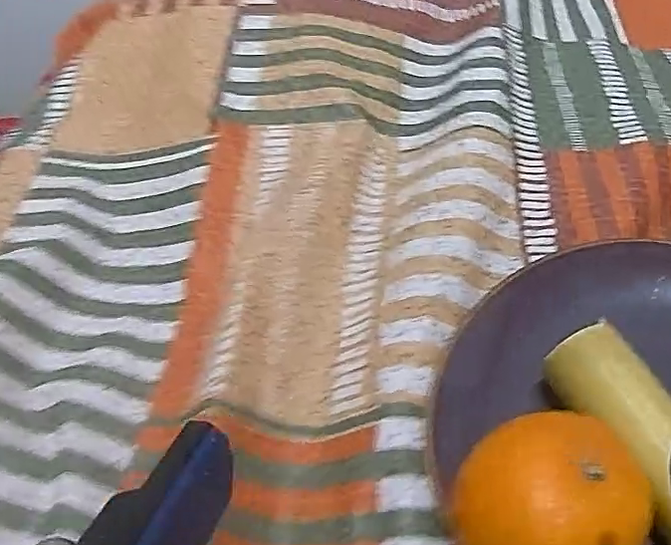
Question: What's the camera's distance to the surface at (415, 278)?
Answer: 28.1 cm

Question: If I'm looking through this camera, how far away is the surface at (577, 174)?
Answer: 33.6 cm

Question: What distance is the surface at (411, 415) from the camera at?
Answer: 23.6 cm

Question: please estimate depth for the surface at (465, 74)
Answer: 38.1 cm

Question: Camera distance of the surface at (174, 402)?
Answer: 25.9 cm

Question: Tell me which of the surface at (483, 457) and the surface at (215, 164) sits nearer to the lens.
Answer: the surface at (483, 457)

Question: Distance between the surface at (215, 164) and the surface at (483, 457) please
Answer: 23.6 cm

